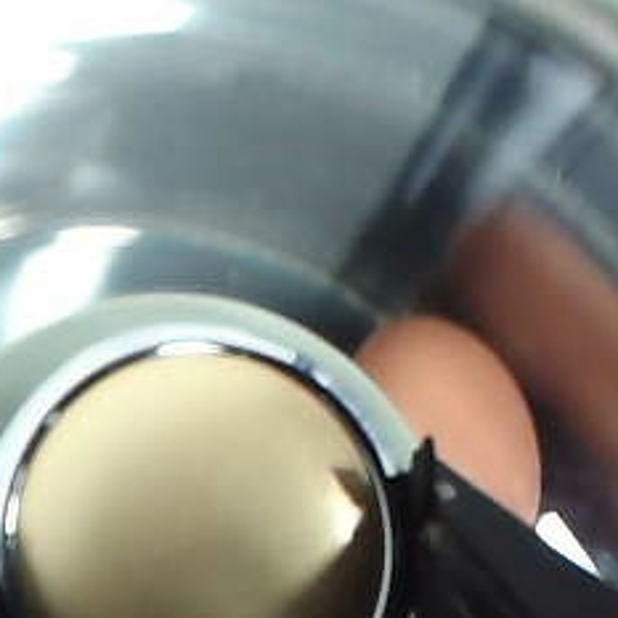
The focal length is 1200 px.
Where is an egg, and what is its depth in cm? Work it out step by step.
Position in the image: (460, 399)
Opposite edges: (387, 324), (540, 478)
Size in the image = √((540 − 387)² + (478 − 324)²) = 217 px
Real size ≈ 4.5 cm
Depth = focal length × real size / size in the image = 1200 × 4.5 / 217 = 24.9 cm
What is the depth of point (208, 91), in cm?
24.1
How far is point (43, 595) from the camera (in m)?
0.11
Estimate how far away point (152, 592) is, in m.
0.11
